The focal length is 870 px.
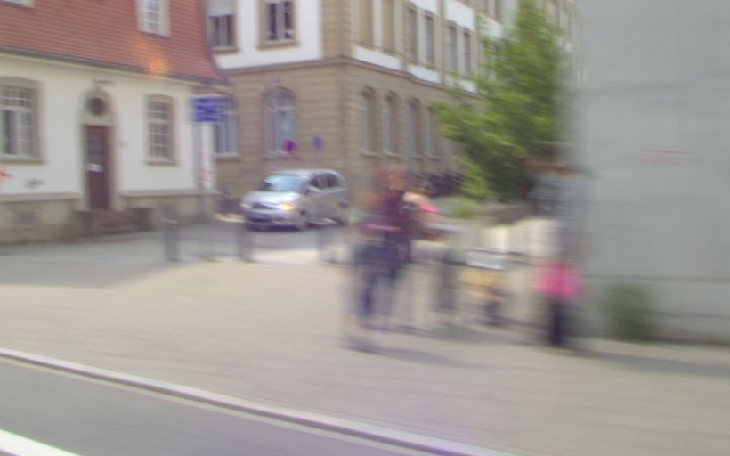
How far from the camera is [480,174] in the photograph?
28.7 meters

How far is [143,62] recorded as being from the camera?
23.8 m

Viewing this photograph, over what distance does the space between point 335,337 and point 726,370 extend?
341 centimetres

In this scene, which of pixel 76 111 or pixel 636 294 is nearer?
pixel 636 294

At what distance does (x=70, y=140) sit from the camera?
71.6 ft

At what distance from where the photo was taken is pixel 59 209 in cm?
2135

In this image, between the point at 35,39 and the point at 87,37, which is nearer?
the point at 35,39

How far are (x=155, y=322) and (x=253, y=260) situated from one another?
4.92 meters

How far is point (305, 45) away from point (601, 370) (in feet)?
105

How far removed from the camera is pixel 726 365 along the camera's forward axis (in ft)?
23.2

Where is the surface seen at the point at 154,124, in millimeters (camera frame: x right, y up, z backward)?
(-6919, 3270, -28071)

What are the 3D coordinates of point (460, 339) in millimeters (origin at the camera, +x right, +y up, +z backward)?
(872, -989, -8242)

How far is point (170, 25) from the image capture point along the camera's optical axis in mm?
26043

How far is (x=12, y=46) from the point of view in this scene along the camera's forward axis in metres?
19.2

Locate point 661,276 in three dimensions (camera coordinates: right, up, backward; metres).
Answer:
(2.58, -0.41, -7.96)

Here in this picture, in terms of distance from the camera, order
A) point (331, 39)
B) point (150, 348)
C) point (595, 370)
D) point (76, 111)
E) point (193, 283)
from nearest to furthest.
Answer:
1. point (595, 370)
2. point (150, 348)
3. point (193, 283)
4. point (76, 111)
5. point (331, 39)

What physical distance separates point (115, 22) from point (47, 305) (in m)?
14.6

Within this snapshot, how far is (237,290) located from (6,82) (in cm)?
1156

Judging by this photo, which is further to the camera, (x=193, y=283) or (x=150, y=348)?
(x=193, y=283)

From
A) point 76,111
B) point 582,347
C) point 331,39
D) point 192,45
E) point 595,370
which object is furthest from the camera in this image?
point 331,39

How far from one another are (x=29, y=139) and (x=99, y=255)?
6.20 metres

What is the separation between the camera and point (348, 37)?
121ft

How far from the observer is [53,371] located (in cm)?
765
